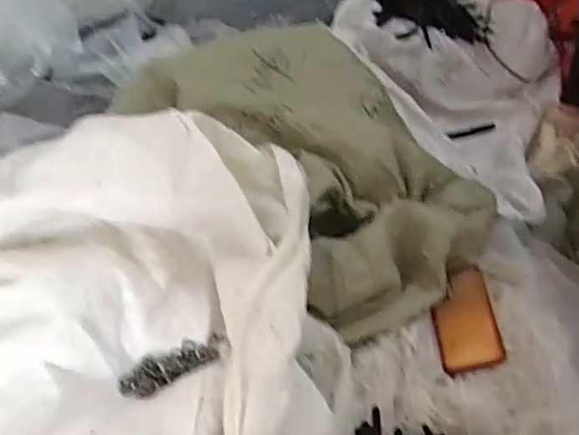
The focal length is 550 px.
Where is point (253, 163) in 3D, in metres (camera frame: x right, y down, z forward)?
(-0.047, -0.070, 0.721)

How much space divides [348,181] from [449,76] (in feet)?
2.090

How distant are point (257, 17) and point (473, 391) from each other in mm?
931

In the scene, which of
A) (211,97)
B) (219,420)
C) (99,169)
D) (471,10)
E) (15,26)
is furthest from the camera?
(471,10)

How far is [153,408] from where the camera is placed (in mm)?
621

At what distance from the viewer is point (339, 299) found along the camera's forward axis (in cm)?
71.6

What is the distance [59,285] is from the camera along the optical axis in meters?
0.653

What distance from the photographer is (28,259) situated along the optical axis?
0.701m

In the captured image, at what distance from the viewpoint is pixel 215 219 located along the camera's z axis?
0.680 meters

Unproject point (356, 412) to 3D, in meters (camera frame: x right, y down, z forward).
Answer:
(0.081, 0.238, 0.673)

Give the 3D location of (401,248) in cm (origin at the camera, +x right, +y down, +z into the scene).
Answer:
(14.7, 4.1, 72.8)

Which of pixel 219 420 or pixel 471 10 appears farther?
pixel 471 10

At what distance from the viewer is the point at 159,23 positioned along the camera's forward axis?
4.056ft

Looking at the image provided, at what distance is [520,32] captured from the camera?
1218mm

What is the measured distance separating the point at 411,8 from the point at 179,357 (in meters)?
0.947

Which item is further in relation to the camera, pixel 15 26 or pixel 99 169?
pixel 15 26

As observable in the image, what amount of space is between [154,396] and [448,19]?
104.9 cm

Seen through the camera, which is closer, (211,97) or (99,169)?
(99,169)

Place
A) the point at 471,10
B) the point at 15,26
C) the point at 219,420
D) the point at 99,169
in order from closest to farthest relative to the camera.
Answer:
the point at 219,420, the point at 99,169, the point at 15,26, the point at 471,10

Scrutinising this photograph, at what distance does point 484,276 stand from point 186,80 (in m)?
0.540

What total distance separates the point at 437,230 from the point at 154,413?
0.404 meters

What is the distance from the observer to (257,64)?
2.880ft

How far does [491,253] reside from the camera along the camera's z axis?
79.0cm
